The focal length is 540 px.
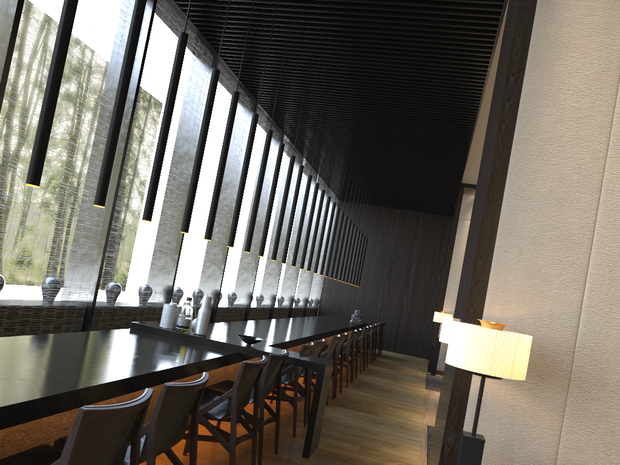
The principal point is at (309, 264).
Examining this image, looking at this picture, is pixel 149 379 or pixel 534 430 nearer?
pixel 534 430

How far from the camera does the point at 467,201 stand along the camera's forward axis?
11650 millimetres

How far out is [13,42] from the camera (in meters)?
3.64

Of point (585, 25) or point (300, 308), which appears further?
point (300, 308)

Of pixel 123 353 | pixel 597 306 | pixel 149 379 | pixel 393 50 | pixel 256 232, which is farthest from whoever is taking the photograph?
pixel 256 232

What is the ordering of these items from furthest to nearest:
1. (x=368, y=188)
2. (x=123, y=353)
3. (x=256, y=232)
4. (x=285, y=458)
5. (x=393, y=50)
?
(x=368, y=188) → (x=256, y=232) → (x=393, y=50) → (x=285, y=458) → (x=123, y=353)

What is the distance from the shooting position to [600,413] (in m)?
2.74

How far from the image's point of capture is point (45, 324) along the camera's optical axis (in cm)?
452

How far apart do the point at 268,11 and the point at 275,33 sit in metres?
0.42

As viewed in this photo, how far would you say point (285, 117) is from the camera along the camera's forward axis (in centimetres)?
856

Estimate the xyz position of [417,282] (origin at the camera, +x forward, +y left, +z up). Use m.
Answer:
(14.70, -2.95, -0.50)

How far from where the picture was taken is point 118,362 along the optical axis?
3.21m

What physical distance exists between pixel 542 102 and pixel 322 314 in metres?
12.5

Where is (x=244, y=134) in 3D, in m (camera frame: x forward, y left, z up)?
(7.96, 0.98, 1.93)

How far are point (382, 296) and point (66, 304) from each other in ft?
36.0

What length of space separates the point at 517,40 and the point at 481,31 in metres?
2.20

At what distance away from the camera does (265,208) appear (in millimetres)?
9448

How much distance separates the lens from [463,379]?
290 centimetres

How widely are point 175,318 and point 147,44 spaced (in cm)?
263

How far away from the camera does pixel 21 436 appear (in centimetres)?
263

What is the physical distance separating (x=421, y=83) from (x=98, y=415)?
5.55 metres

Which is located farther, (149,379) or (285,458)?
(285,458)

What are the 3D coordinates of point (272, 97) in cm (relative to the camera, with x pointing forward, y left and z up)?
(775, 55, 242)
